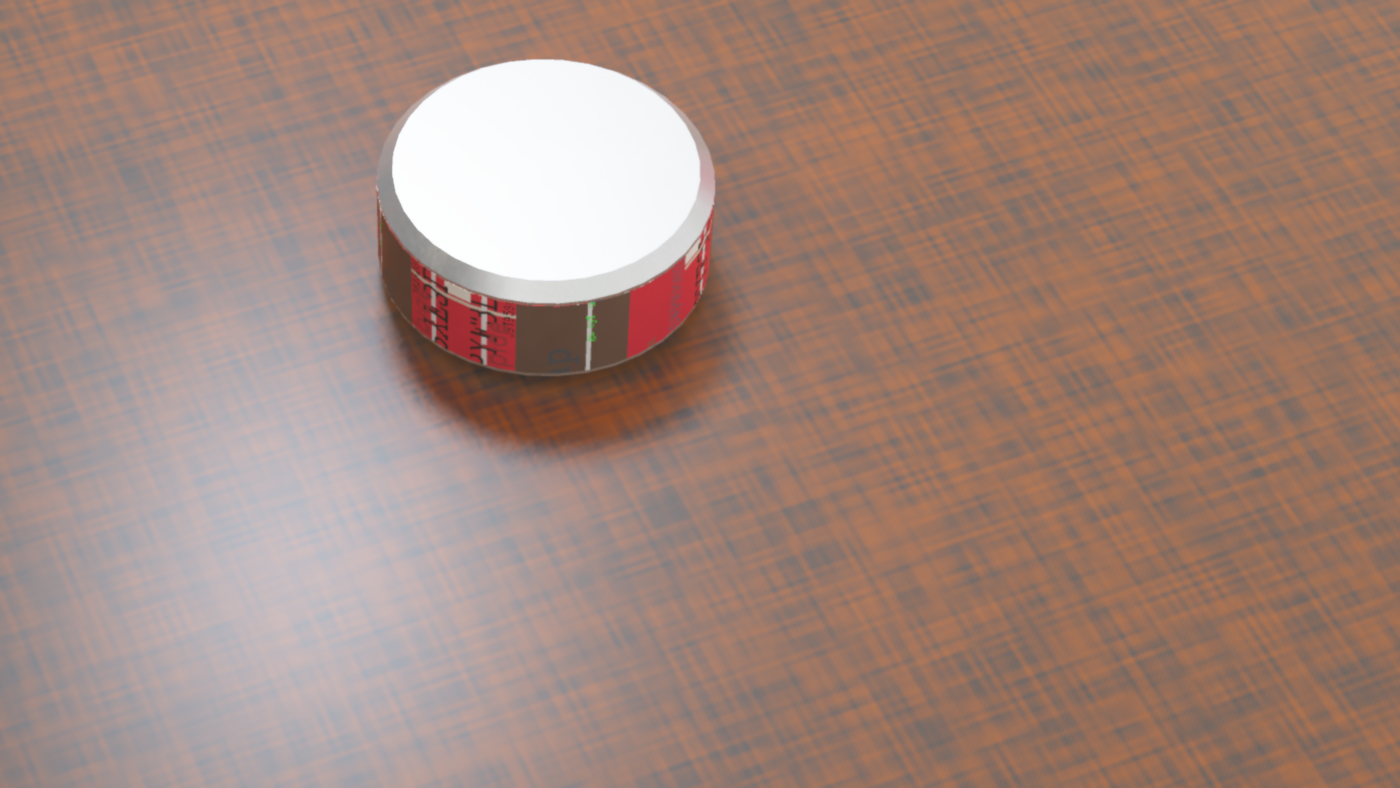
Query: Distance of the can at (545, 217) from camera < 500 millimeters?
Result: no
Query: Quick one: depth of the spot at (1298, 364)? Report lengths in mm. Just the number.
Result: 974
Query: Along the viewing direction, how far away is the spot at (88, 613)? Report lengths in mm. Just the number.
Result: 904
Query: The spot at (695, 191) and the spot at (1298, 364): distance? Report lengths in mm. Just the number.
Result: 161
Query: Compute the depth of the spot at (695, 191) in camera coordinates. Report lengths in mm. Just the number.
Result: 956
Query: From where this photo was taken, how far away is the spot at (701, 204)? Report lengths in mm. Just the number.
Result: 955
